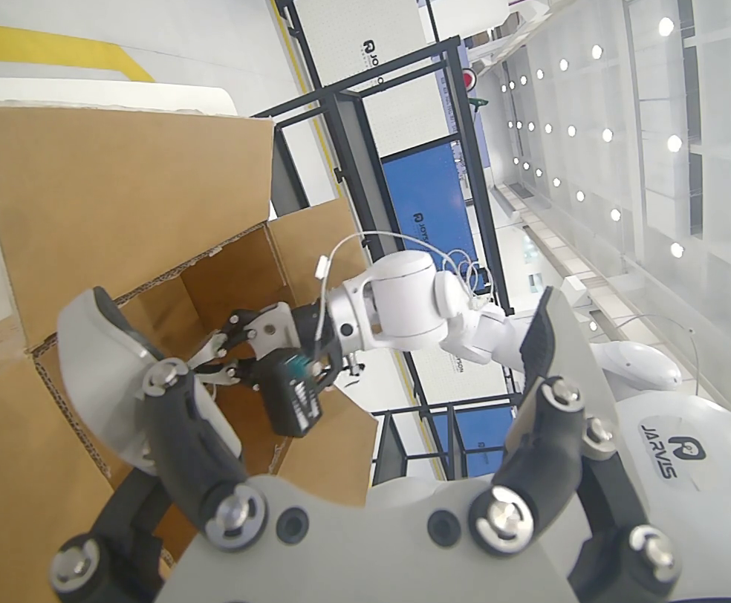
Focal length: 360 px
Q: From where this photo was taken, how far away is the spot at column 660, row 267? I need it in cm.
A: approx. 471.2 centimeters
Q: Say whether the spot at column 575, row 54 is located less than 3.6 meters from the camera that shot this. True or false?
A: false
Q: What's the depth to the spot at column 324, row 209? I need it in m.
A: approx. 0.476 meters
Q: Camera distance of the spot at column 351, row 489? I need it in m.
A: approx. 0.431 meters
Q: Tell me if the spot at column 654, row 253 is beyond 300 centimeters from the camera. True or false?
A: true
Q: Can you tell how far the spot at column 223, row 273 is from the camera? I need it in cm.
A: approx. 48.1 centimeters
